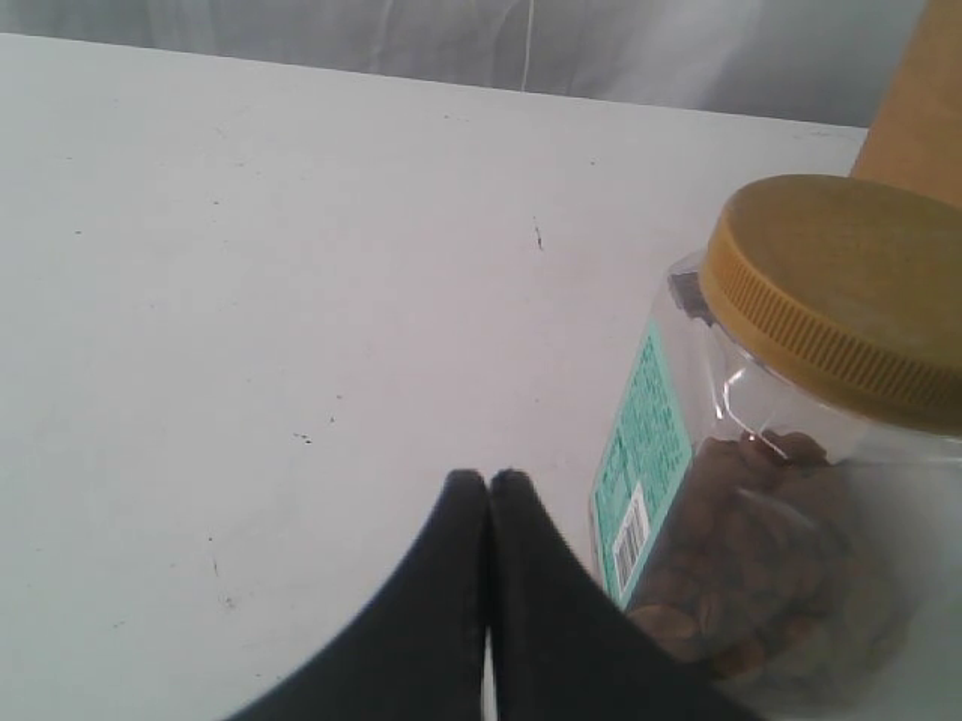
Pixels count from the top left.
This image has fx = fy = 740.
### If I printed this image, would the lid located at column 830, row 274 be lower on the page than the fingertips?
no

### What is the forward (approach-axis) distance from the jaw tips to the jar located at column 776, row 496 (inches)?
approx. 2.4 in

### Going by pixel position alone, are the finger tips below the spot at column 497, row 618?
no

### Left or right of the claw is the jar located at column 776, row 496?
right

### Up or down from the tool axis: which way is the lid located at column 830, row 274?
up

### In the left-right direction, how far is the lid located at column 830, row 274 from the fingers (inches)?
right: 3.3 in

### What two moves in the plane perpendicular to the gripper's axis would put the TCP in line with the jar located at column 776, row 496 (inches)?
right: 2.9 in; down: 1.3 in

